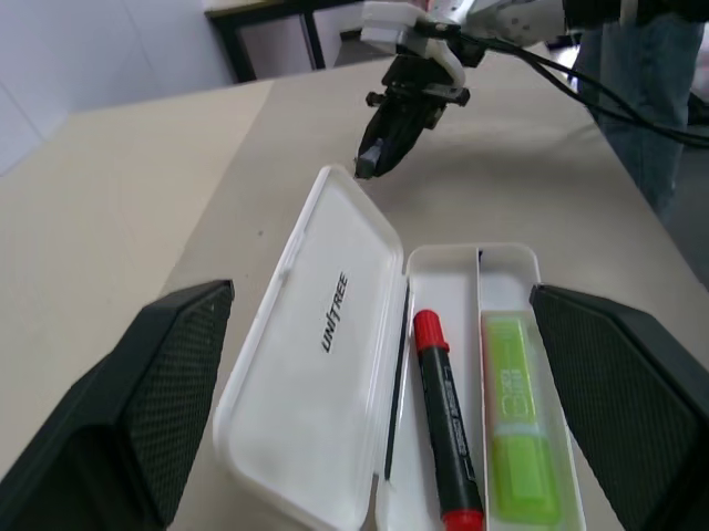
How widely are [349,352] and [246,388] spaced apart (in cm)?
7.9

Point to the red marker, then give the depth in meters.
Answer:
[445,419], 0.219 meters

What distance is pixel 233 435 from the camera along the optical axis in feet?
0.49

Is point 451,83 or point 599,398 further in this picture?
point 451,83

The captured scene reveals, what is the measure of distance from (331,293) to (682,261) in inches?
8.88

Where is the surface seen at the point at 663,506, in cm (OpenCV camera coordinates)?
(4.4, 3.4, 6.1)

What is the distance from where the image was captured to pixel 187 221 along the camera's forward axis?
472 millimetres

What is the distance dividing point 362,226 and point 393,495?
0.16 meters

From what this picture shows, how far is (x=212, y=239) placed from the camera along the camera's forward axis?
1.423ft

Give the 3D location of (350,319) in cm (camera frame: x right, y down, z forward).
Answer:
(-0.1, 2.8, 23.9)

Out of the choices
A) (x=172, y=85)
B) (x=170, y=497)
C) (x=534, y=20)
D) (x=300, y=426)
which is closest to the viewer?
(x=170, y=497)

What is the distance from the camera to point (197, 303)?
0.265 ft

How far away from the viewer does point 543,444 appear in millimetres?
207

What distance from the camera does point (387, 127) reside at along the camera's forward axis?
0.37 m

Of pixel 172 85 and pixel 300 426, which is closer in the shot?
pixel 300 426

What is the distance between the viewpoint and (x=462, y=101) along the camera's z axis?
0.36 meters

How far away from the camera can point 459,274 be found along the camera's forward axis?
308 millimetres

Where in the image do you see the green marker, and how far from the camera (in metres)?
[512,415], 0.222 metres

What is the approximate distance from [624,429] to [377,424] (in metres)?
0.17
